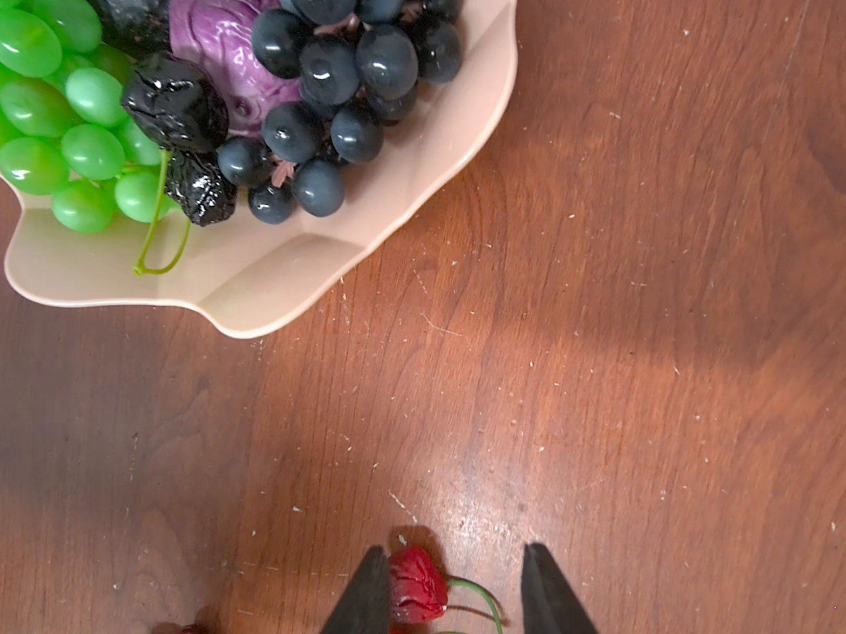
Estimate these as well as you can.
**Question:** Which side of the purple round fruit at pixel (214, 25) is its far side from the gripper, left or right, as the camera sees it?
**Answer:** Left

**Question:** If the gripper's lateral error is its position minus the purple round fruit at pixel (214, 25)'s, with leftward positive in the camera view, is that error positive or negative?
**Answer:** Negative

